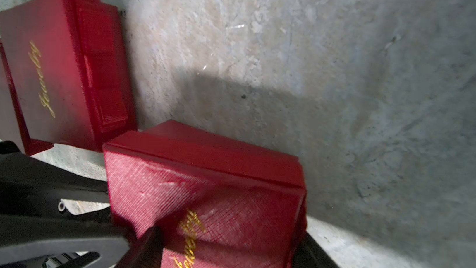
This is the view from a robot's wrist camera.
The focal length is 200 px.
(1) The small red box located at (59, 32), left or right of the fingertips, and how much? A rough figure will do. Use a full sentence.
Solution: To line the gripper up with the small red box located at (59, 32), it needs to move 9 cm left.
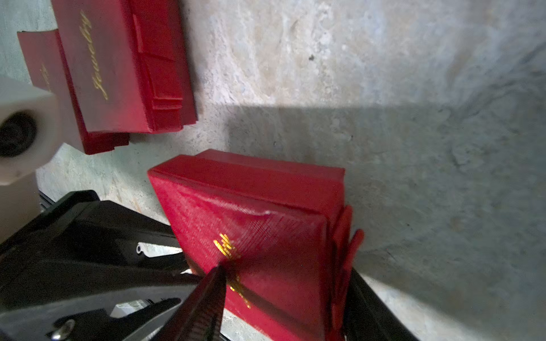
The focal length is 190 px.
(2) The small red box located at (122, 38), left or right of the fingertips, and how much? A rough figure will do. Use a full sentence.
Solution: To line the gripper up with the small red box located at (122, 38), it needs to move 8 cm left.
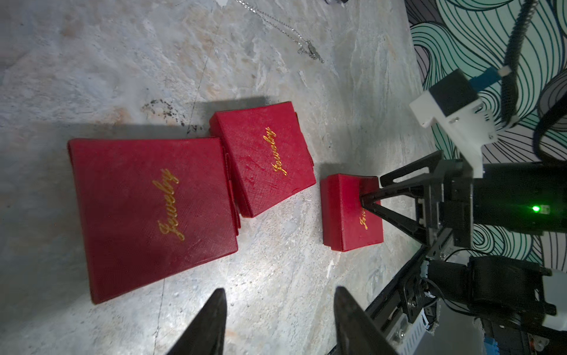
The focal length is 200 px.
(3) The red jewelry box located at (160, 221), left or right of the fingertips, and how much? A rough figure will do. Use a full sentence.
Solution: To line the gripper up with the red jewelry box located at (160, 221), it needs to move 8 cm left.
